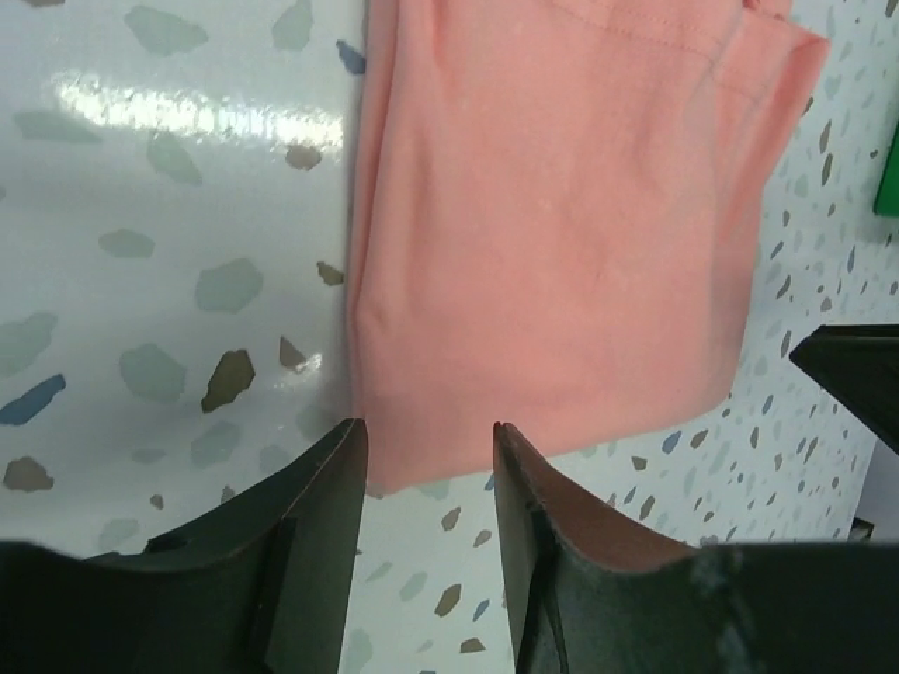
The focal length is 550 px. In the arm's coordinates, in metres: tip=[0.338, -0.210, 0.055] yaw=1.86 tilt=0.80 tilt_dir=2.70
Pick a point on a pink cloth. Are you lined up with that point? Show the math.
Pink cloth: pixel (569, 155)
Spot straight below the gripper: (371, 393)
Offset right in the picture ≈ 0.083 m
Offset up in the picture ≈ 0.075 m
Picture right, in the arm's axes = (cos(yaw), sin(yaw)) = (cos(1.86), sin(1.86)) = (-0.285, 0.958)
Picture up, in the arm's axes = (-sin(yaw), cos(yaw)) = (-0.958, -0.285)
Move = offset right * picture right + offset up * picture up = 0.083 * (-0.285, 0.958) + 0.075 * (-0.958, -0.285) = (-0.096, 0.058) m
Target = tip + move = (0.338, -0.210) + (-0.096, 0.058) = (0.242, -0.152) m
Length of the move = sqrt((-0.096)^2 + 0.058^2) = 0.112 m
Lined up (within 0.02 m)? 0.112 >= 0.02, so no
